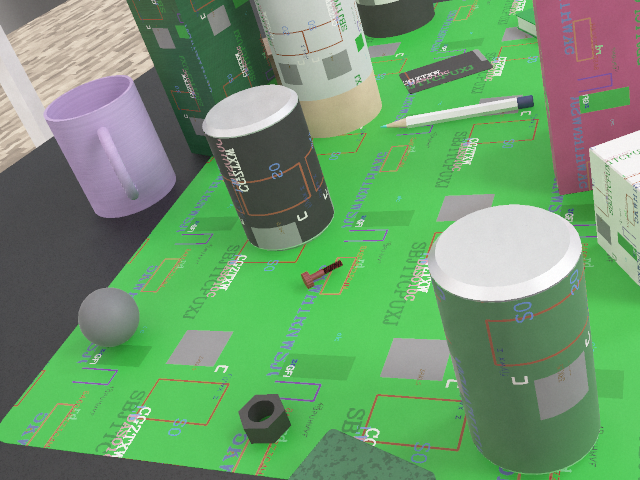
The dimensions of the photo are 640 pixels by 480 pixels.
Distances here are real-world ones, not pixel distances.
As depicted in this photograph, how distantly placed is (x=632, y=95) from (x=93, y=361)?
16.28 inches

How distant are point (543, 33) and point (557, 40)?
10 mm

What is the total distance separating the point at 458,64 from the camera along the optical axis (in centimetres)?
78.3

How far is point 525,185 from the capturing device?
581 mm

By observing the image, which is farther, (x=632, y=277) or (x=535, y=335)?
(x=632, y=277)

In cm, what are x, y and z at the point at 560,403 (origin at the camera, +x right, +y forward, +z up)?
(10.9, 34.9, -7.4)

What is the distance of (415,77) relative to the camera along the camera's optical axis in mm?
786

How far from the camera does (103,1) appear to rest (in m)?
5.034

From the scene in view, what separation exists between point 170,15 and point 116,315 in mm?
284

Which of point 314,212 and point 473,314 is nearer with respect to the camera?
point 473,314

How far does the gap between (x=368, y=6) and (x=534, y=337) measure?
641 millimetres

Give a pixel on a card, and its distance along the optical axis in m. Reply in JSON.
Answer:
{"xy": [445, 71], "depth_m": 0.778}

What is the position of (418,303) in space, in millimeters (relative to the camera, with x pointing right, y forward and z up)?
(65, 507, -42)

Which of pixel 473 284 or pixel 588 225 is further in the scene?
pixel 588 225

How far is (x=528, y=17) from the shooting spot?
2.598 ft

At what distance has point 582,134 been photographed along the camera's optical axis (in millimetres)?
527

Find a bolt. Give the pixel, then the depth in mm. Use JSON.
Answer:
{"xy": [318, 274], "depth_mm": 550}

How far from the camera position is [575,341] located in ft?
1.100

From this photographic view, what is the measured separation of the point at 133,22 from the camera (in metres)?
4.418
